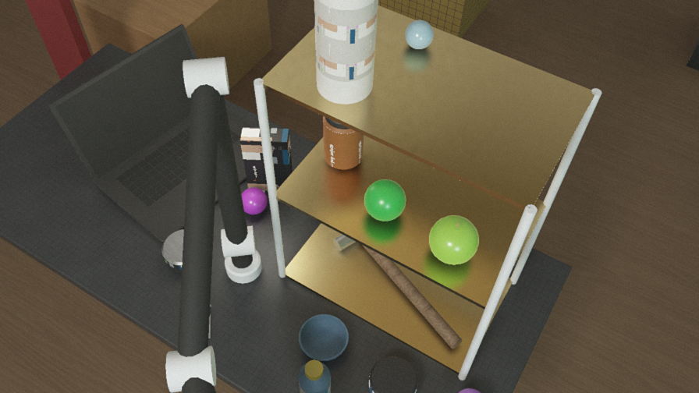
further back: the laptop located at column 140, row 132 or the hammer located at column 409, row 292: laptop
further back: the spot at column 260, row 317 or the ball located at column 384, row 200: spot at column 260, row 317
further back: the spot at column 500, row 40 or the spot at column 310, row 388: spot at column 500, row 40
further back: the spot at column 280, row 234 or the spot at column 358, row 97: spot at column 280, row 234
the spot at column 352, row 281 range from camera (meters): 1.3
